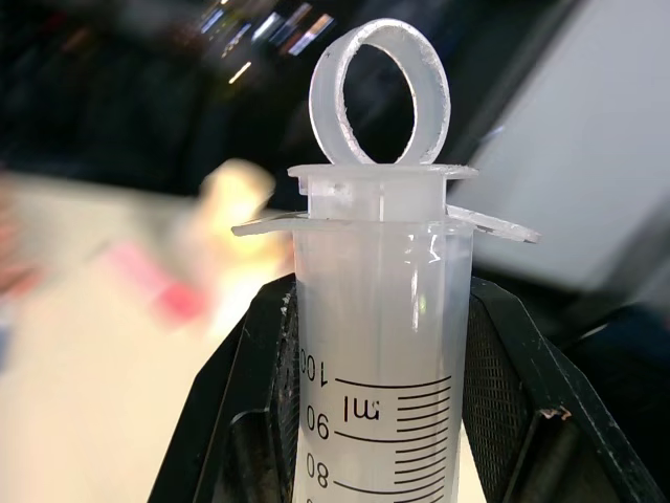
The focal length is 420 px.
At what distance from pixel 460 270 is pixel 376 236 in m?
0.02

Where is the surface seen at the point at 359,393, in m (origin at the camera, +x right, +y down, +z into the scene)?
(0.005, 0.027, 0.080)

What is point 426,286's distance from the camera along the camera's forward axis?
7.7cm

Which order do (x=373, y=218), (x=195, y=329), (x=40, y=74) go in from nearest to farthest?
1. (x=373, y=218)
2. (x=195, y=329)
3. (x=40, y=74)

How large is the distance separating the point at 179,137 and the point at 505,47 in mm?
721

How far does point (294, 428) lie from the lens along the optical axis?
8.3 cm

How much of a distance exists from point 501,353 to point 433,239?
0.076 feet

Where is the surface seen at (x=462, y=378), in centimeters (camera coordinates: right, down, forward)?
(2.6, 2.6, 8.5)

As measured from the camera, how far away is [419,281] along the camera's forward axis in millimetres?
77

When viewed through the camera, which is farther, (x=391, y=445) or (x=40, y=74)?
(x=40, y=74)

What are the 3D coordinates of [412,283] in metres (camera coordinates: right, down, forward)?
(0.014, 0.006, 0.077)

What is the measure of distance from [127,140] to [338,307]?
934 millimetres

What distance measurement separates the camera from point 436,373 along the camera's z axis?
8.0 cm

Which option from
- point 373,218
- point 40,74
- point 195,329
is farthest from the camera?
point 40,74

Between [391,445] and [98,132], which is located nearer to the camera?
[391,445]

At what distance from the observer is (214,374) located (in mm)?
68

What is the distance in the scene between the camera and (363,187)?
0.08 meters

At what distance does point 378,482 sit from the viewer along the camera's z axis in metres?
0.08

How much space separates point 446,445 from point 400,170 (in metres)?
0.06

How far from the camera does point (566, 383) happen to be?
62mm

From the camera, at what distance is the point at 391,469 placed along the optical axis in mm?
82
